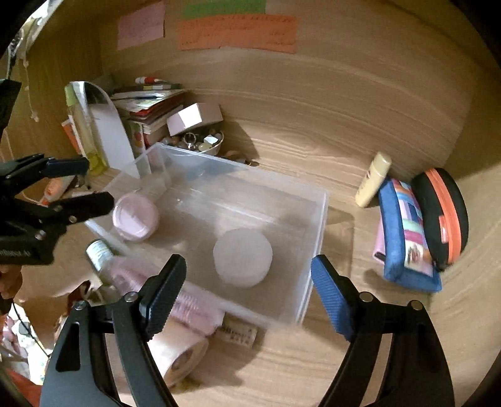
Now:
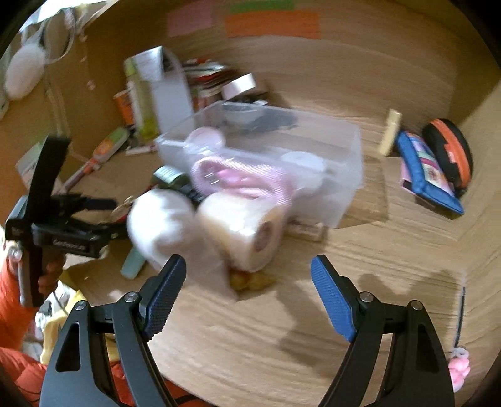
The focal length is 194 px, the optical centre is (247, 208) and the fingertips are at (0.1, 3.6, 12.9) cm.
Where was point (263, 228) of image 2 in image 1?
[181, 354]
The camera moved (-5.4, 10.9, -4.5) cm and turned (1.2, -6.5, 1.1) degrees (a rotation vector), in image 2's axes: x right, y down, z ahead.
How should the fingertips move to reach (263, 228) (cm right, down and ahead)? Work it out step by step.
In image 1: (181, 354)
Lens distortion: too large to triangulate
Estimated depth ≈ 16.5 cm
Right of the camera = (x - centre x) · depth / focal length = (263 - 247) · 16.5 / 194 = 1.4 cm
Down from the camera = (y - centre y) · depth / focal length = (228 - 208) · 16.5 / 194 = 1.7 cm
From the fingertips = (right, down, depth) - fingertips = (1.4, 1.7, 16.5) - (0.1, 3.6, 12.9) = (1.3, -1.9, 3.6) cm
Between the fingers? no
